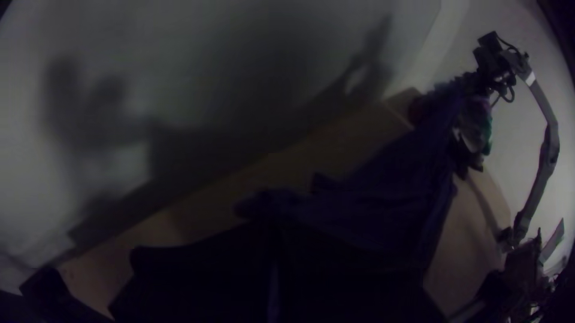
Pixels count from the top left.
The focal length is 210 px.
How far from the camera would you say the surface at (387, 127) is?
In this image, the depth of the surface at (387, 127) is roughly 486 millimetres.
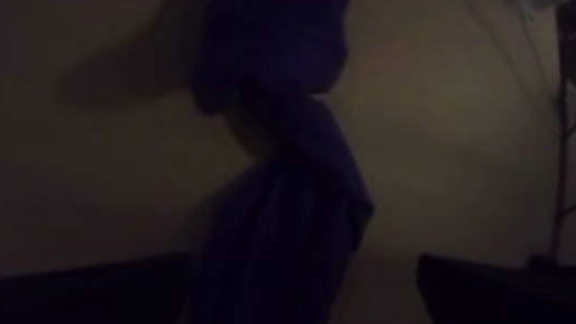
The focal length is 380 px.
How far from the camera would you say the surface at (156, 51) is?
In this image, the depth of the surface at (156, 51) is roughly 244 millimetres.
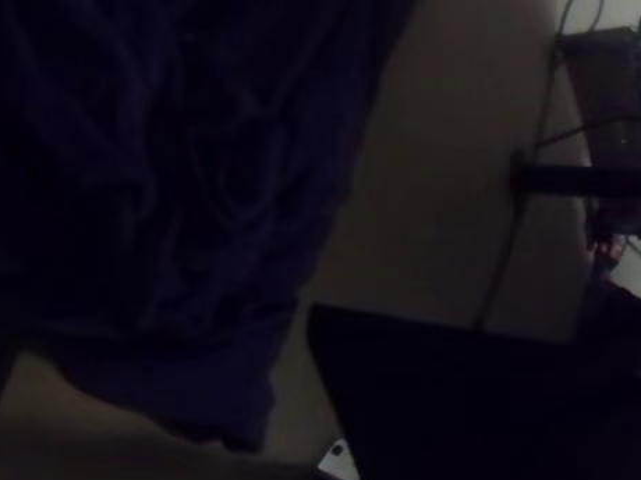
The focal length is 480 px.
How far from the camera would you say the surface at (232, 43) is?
In this image, the depth of the surface at (232, 43) is roughly 176 millimetres.
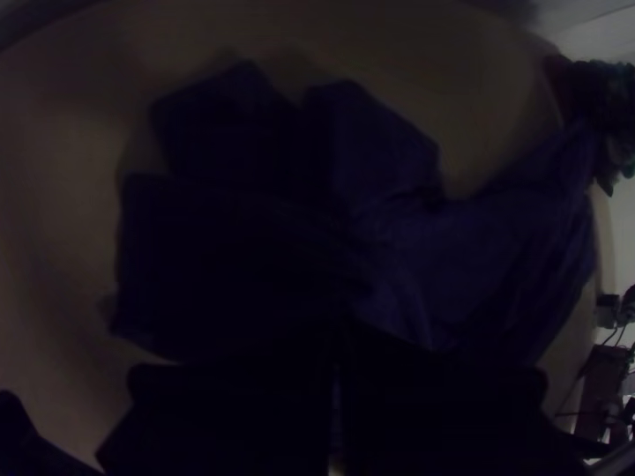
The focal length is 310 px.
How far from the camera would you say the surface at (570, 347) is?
In this image, the depth of the surface at (570, 347) is roughly 397 millimetres.
